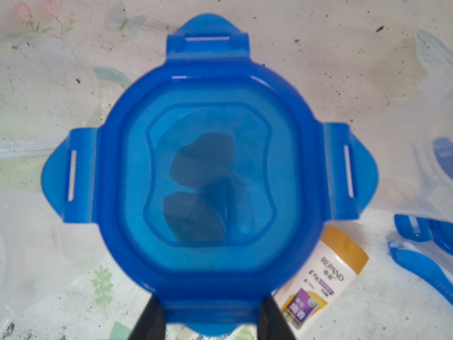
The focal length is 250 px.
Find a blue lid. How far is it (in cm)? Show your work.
Position in the image: (182, 200)
Edges: (122, 268), (295, 91)
Apparent size = sqrt((295 - 122)^2 + (268 - 91)^2) = 248 px
Physical size ≈ 8.6 cm
Depth = focal length * physical size / apparent size = 250 * 8.6 / 248 = 8.7 cm
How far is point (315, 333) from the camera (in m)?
0.241
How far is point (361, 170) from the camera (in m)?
0.094
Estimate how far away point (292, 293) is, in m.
0.224
